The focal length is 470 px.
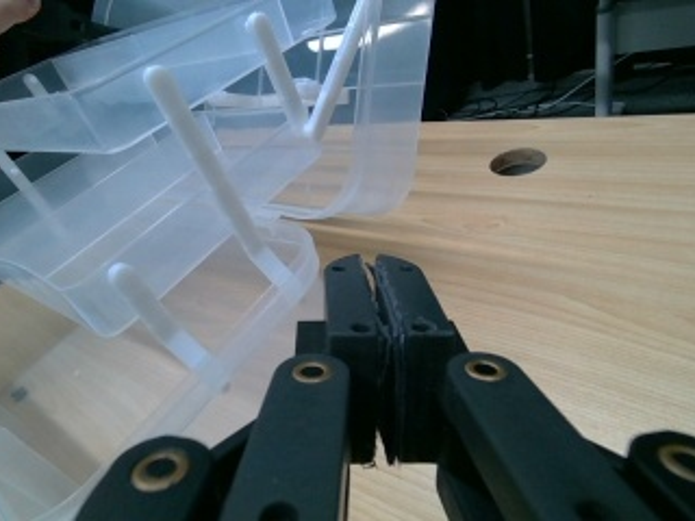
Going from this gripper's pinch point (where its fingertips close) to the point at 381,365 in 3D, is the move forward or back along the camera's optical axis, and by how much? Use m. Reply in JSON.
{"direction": "back", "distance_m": 0.032}

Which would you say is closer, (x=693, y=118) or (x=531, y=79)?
(x=693, y=118)

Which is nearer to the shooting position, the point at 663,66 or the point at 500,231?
the point at 500,231

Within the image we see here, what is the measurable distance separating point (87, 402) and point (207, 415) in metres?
0.12

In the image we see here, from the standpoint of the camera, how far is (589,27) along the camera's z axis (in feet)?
6.14

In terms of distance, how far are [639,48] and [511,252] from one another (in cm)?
148.9

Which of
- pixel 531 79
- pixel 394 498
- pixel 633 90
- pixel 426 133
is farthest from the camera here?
pixel 531 79

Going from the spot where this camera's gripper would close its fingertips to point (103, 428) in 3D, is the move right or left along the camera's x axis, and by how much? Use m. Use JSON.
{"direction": "left", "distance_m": 0.182}

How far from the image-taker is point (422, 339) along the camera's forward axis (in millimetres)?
77

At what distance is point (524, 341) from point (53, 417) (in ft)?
1.16

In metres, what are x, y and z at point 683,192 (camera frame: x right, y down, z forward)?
(0.242, -0.050, 0.349)

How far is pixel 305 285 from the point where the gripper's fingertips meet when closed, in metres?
0.14

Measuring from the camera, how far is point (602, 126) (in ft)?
1.47

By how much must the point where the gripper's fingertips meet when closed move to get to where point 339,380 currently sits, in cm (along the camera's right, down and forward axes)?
(-0.6, 1.1, -4.5)

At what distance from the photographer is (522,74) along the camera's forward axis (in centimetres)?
214.4

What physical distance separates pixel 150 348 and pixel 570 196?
0.36 metres

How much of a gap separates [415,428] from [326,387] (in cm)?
2.2

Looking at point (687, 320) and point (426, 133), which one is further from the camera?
point (426, 133)

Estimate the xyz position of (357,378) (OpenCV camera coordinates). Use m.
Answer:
(0.002, 0.020, 0.079)

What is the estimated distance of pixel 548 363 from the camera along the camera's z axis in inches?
10.78

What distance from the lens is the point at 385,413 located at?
0.08 meters

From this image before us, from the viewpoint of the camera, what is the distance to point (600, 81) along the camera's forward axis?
154.1 cm

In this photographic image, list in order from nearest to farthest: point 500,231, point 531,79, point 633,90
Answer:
point 500,231 → point 633,90 → point 531,79

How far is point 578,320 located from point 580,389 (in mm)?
50

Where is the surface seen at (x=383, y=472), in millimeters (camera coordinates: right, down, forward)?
(19, 112, 251)

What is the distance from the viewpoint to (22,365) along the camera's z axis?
16.81 inches

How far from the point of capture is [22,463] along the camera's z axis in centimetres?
23.0
